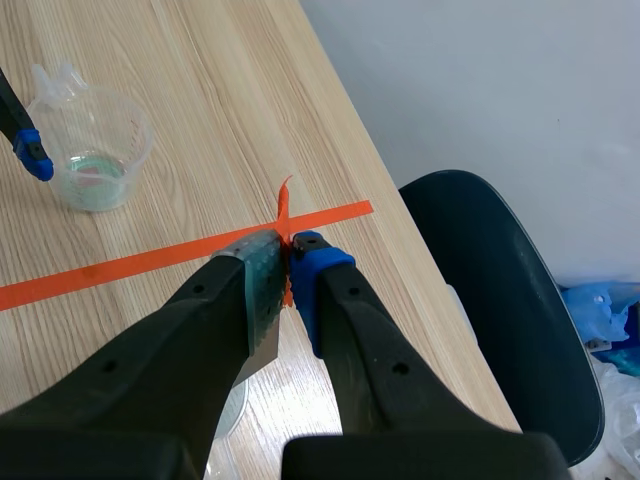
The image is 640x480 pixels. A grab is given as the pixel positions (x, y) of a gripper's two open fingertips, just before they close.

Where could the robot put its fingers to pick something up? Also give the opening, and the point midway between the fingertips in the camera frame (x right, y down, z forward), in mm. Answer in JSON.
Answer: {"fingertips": [[44, 167], [154, 148]], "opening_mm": 90, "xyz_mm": [-196, -71, 343]}

